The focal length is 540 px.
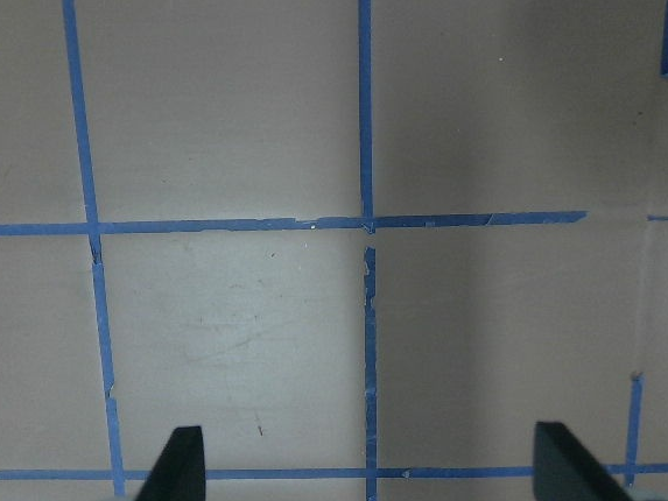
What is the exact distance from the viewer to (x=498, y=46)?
0.436 m

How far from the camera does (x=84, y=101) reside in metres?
0.445

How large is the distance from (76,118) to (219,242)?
15.8cm

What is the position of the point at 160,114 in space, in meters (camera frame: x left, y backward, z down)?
(0.145, -0.447, -0.113)

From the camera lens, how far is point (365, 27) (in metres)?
0.433

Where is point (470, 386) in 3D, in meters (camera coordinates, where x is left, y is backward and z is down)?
(-0.124, -0.495, 0.123)

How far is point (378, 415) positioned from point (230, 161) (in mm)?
265

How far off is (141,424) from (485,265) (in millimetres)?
347

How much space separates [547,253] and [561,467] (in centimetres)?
36.8

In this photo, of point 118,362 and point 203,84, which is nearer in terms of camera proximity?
point 203,84

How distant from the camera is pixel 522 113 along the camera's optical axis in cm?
44.7

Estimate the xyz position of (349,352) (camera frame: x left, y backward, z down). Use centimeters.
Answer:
(-1.4, -48.9, 9.2)

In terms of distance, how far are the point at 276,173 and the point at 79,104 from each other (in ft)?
0.570

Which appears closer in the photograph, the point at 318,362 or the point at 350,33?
the point at 350,33

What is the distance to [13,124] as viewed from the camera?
0.449 m

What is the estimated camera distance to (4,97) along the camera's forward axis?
444mm

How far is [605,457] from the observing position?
0.509 m

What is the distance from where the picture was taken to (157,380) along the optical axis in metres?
0.494

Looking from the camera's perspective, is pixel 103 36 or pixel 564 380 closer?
pixel 103 36

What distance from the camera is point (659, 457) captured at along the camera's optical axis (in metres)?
0.509

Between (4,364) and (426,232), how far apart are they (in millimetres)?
402
